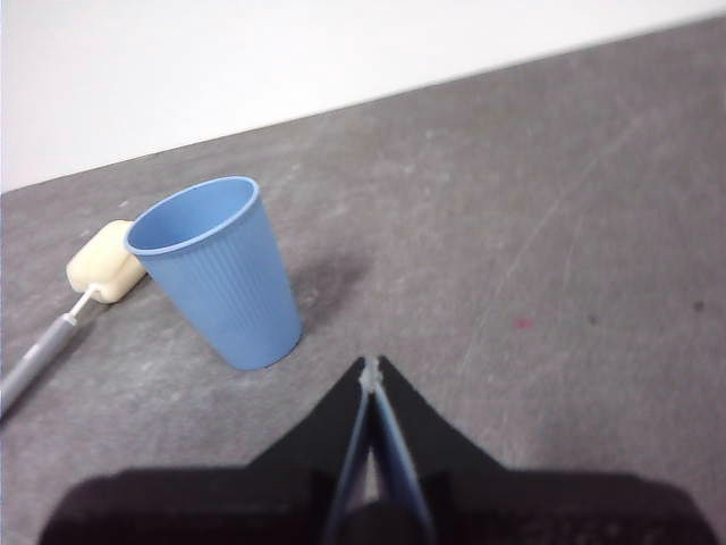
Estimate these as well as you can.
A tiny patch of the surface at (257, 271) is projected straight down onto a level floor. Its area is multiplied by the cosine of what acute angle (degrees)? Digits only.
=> 83
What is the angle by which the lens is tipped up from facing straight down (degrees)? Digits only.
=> 57
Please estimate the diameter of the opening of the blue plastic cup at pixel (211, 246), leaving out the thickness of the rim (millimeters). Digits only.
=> 77
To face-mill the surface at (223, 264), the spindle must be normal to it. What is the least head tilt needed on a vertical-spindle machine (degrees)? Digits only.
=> 84
